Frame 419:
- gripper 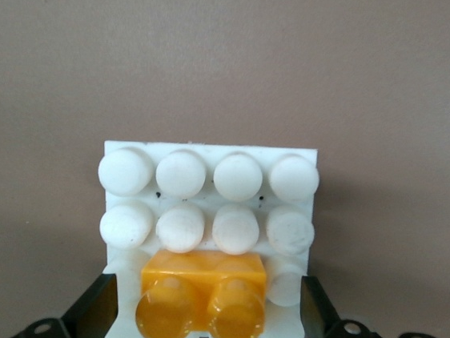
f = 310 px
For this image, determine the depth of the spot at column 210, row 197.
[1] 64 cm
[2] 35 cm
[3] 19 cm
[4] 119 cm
[3] 19 cm
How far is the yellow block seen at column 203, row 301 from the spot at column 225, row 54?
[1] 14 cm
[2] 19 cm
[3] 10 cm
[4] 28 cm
[1] 14 cm
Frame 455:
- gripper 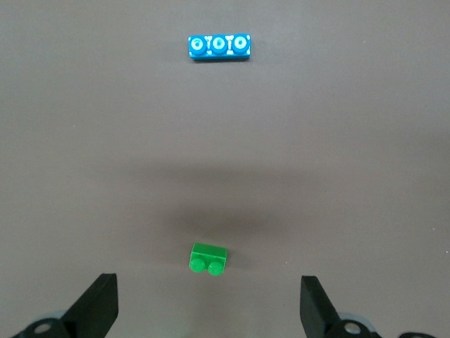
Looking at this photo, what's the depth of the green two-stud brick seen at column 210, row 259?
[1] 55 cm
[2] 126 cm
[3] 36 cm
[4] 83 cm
[1] 55 cm
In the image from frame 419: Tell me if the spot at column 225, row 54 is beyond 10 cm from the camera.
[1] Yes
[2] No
[1] Yes
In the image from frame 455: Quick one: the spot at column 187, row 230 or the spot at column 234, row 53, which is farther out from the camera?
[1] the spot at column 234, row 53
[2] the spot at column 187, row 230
[2] the spot at column 187, row 230
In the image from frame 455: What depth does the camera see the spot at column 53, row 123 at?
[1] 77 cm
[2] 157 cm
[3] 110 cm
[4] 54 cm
[4] 54 cm
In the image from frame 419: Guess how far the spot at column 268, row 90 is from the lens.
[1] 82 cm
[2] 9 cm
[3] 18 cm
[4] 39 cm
[3] 18 cm
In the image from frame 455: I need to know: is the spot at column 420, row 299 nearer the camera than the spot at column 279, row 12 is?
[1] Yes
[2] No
[2] No
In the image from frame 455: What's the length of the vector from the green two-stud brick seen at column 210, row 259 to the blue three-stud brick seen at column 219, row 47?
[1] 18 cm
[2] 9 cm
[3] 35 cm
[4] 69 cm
[3] 35 cm
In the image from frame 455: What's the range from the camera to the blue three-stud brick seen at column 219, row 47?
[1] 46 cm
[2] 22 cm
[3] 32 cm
[1] 46 cm
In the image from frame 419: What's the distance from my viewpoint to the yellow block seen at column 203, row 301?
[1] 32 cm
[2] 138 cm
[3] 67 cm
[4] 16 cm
[4] 16 cm
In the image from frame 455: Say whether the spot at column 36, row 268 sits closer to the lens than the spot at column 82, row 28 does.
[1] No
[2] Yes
[1] No
